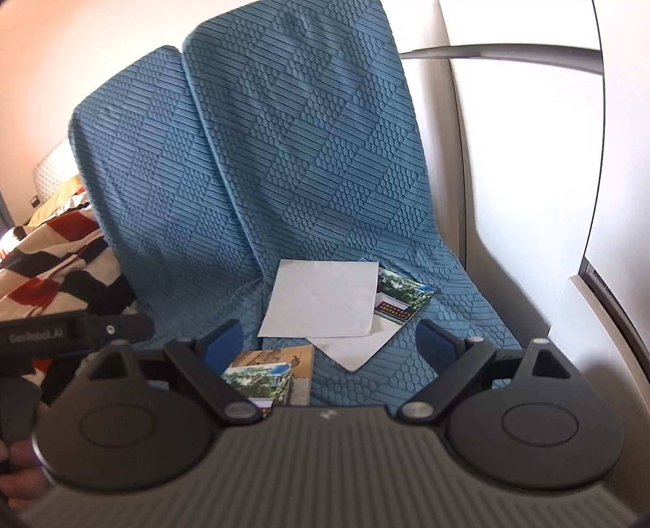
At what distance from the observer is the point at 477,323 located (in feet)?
1.203

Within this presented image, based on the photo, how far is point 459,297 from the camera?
41.6 centimetres

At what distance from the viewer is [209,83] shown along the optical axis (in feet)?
1.314

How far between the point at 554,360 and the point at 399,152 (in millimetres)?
472

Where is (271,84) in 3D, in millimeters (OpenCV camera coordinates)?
(-92, -278, 420)

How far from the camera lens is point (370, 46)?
0.398 metres

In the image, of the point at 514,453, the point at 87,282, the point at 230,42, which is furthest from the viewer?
the point at 87,282

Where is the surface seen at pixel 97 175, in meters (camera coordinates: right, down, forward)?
(-0.486, -0.170, 0.473)

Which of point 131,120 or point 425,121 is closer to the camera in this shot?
point 131,120

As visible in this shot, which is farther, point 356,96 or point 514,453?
point 356,96

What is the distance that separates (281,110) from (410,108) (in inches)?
8.46

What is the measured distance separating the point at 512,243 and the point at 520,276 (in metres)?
0.062

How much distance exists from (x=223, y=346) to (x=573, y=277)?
398 mm

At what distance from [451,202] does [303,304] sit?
41.5 centimetres

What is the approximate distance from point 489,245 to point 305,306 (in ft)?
1.285

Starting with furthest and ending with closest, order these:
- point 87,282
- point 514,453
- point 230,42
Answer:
point 87,282, point 230,42, point 514,453

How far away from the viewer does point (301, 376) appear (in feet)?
1.230

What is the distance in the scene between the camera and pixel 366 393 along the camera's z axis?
332 millimetres

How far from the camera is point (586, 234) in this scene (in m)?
0.262

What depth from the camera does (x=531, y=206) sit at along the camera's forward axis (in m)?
0.384

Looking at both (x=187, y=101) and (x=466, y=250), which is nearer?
(x=187, y=101)

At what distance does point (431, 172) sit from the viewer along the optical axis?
0.639 metres

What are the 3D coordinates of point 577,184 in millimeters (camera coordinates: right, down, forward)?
(296, -86, 257)
